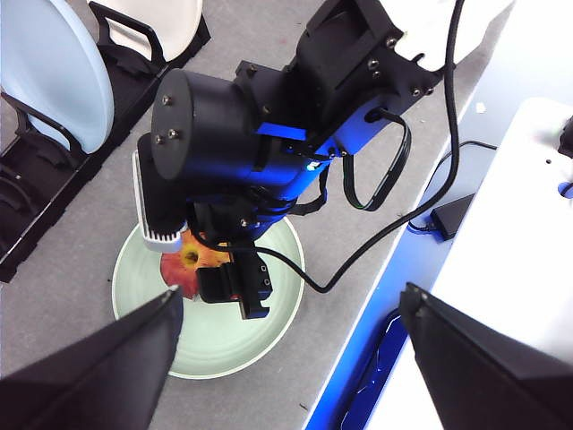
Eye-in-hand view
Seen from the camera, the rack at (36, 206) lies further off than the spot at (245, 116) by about 26.2 cm.
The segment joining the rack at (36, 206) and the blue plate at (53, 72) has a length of 15.4 cm.
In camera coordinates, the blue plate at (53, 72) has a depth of 46.3 cm.
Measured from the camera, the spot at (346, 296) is 42.3 cm away.
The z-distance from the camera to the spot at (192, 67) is 55.3 cm.
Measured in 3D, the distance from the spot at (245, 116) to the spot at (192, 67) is 39.4 cm.
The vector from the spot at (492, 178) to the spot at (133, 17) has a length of 47.9 cm.
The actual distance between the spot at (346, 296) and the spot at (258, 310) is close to 14.2 cm.
